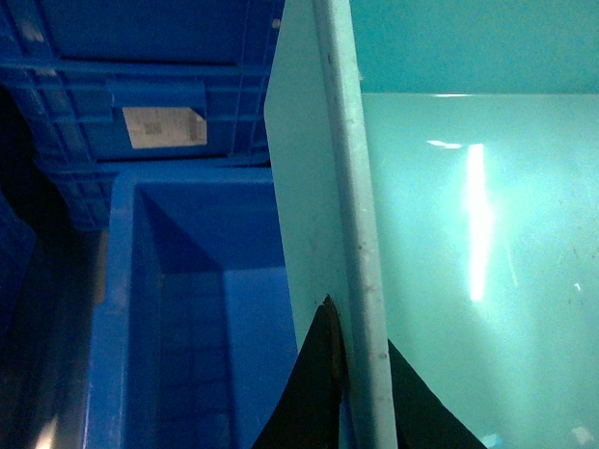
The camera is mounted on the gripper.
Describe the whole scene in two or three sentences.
The camera looks down at a dark blue plastic container on the left and a smooth, pale green one on the right, with a thick rim running between them. A bright streak of light reflects off the green surface, and another blue crate with a ribbed side stands behind. Dark pointed gripper fingers reach in from the bottom.
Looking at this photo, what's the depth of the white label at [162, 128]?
491 mm.
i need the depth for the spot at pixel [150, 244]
369 mm.
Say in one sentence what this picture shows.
A close view into two neighbouring plastic bins, one blue and one pale green, with dark gripper parts at the bottom edge.
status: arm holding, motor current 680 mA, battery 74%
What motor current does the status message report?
680 mA
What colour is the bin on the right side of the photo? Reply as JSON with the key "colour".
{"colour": "light teal"}
